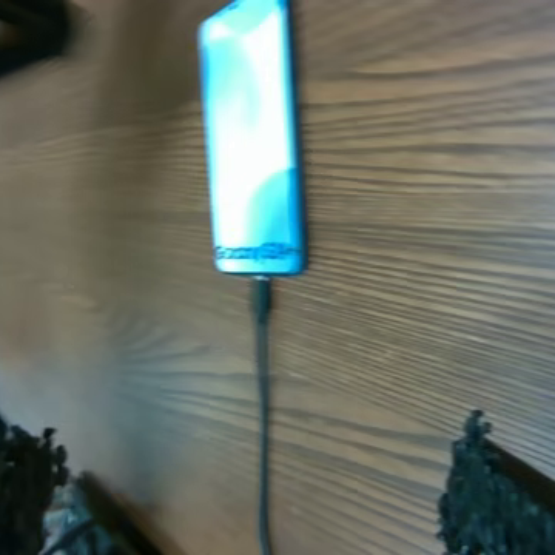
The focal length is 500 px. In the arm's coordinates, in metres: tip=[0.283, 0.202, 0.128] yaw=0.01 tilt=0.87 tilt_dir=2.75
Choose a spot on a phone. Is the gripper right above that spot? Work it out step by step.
Phone: at (247, 37)
Where the gripper would land: (529, 337)
Offset right in the picture ~ -0.154 m
Offset up in the picture ~ 0.144 m
Picture right, in the arm's axes = (cos(yaw), sin(yaw)) = (cos(0.01), sin(0.01)) = (1.000, 0.010)
Picture up, in the arm's axes = (-sin(yaw), cos(yaw)) = (-0.010, 1.000)
Move = offset right * picture right + offset up * picture up = -0.154 * (1.000, 0.010) + 0.144 * (-0.010, 1.000) = (-0.155, 0.142) m
New position = tip + move = (0.283, 0.202) + (-0.155, 0.142) = (0.128, 0.344) m
Distance to move = sqrt((-0.155)**2 + 0.142**2) = 0.210 m
Lined up (within 0.02 m)? 0.210 >= 0.02, so no
